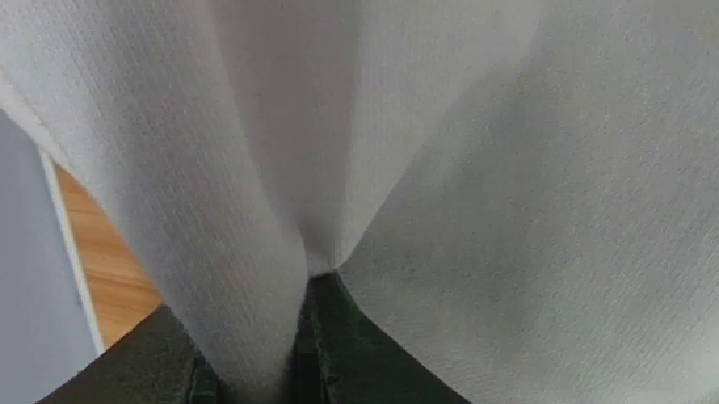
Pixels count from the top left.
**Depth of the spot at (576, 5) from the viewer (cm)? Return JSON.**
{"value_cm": 12.5}

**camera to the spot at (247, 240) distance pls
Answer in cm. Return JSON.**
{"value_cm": 11.9}

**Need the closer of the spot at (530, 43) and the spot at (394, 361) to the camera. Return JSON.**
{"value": "spot at (394, 361)"}

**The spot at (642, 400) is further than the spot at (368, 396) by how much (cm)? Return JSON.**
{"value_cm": 6.2}

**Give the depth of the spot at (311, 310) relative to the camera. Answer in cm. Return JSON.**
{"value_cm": 10.5}

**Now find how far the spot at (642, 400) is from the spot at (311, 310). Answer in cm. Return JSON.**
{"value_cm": 6.5}

